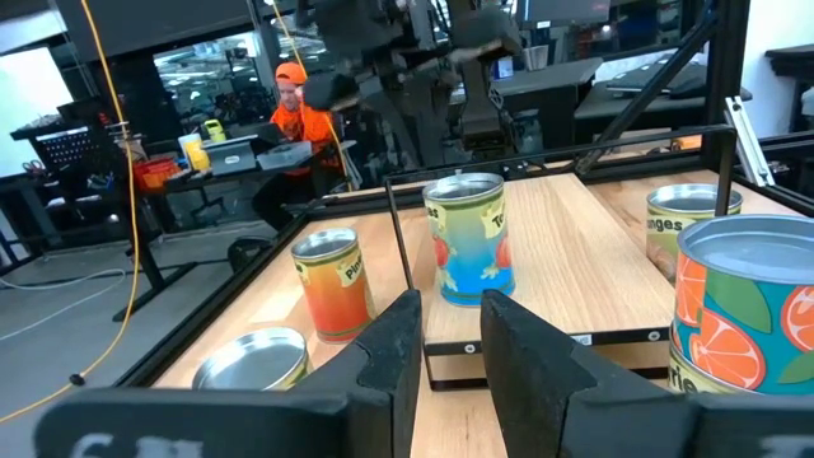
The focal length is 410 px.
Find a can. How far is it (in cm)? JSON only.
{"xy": [464, 201], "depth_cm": 31.4}
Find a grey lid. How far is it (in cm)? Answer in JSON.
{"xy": [756, 247], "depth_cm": 17.8}
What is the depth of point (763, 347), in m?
0.160
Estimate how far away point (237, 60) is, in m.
3.163
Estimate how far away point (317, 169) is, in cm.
229.1
